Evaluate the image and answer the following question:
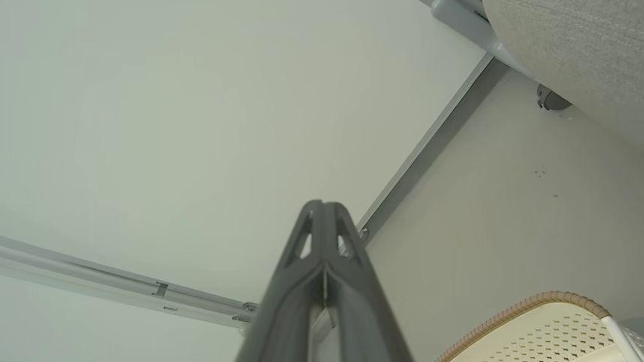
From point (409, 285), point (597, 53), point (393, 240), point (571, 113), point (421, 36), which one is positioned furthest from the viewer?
point (393, 240)

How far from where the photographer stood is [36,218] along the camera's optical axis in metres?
0.884

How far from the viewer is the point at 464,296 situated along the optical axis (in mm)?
682

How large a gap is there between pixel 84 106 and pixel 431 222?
2.592ft

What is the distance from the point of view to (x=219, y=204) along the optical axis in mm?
912

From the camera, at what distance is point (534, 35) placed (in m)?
0.327

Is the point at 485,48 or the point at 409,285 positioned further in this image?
the point at 409,285

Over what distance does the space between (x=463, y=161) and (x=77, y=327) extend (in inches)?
37.51

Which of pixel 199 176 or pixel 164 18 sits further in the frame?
pixel 199 176

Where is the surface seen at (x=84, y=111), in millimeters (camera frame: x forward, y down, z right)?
(745, -146, -497)

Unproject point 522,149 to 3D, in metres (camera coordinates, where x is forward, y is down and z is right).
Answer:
(0.677, -0.058, 0.368)

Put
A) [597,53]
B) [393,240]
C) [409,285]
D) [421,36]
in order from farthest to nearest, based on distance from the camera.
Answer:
1. [393,240]
2. [409,285]
3. [421,36]
4. [597,53]

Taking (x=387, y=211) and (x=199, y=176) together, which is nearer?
(x=199, y=176)

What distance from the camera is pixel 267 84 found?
29.67 inches

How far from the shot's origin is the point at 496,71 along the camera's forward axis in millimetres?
811

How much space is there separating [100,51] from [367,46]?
51.6 cm

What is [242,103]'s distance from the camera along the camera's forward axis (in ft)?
2.529

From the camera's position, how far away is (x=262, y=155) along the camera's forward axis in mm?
843

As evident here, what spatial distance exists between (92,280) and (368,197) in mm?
772

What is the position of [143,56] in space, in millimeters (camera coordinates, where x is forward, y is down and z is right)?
(698, -243, -348)

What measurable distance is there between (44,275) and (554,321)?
1.082m

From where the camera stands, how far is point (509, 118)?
733 millimetres

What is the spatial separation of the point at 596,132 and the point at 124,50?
32.64 inches
